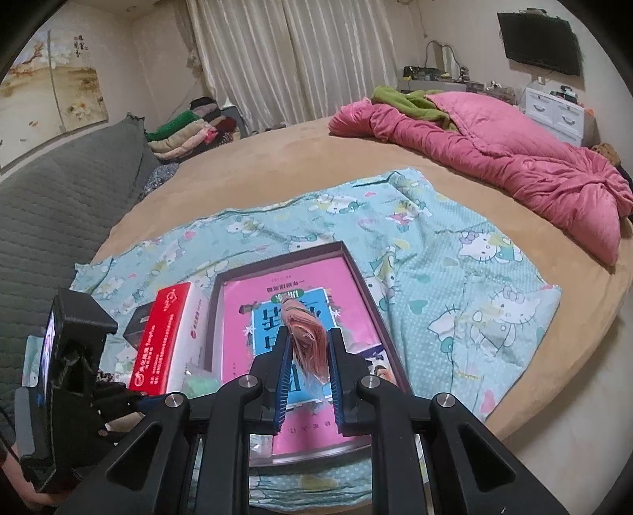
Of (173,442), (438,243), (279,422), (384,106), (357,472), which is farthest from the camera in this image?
(384,106)

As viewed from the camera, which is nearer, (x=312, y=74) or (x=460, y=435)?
(x=460, y=435)

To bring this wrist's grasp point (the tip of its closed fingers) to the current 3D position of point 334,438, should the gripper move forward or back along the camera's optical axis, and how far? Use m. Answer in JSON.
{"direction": "forward", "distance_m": 0.083}

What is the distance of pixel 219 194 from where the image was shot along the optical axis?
0.789 metres

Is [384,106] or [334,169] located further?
[384,106]

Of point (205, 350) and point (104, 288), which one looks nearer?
point (205, 350)

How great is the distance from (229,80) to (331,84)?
117.3 centimetres

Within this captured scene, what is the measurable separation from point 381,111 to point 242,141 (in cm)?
109.7

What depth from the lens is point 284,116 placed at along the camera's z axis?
2.400m

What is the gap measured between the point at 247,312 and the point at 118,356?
30.2 centimetres

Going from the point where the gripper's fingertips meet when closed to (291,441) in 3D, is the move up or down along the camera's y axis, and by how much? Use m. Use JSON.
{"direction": "down", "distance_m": 0.147}

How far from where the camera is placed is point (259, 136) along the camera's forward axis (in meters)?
1.471

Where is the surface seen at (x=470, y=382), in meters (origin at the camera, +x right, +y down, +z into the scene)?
(0.179, 0.126, 0.213)

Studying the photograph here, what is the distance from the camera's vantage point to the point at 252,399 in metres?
0.074

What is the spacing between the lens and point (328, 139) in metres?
1.050

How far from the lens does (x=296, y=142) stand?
3.677ft

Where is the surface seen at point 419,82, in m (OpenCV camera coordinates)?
(1.266, -2.220, 2.022)

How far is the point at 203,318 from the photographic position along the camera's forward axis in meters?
0.321

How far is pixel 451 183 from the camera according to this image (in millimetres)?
547

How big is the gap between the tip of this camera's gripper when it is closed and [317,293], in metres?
0.238

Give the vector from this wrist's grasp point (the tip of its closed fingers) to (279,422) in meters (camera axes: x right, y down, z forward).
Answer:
(-0.012, 0.015, -0.057)

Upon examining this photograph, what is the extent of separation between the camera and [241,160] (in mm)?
1082

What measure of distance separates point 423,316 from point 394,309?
41 mm

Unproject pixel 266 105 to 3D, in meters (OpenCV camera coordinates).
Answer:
(-0.524, -1.876, 2.278)

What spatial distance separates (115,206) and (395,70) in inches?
129.10

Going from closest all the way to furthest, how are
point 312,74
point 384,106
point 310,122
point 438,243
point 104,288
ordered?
point 438,243 → point 104,288 → point 384,106 → point 310,122 → point 312,74

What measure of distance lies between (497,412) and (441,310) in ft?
0.527
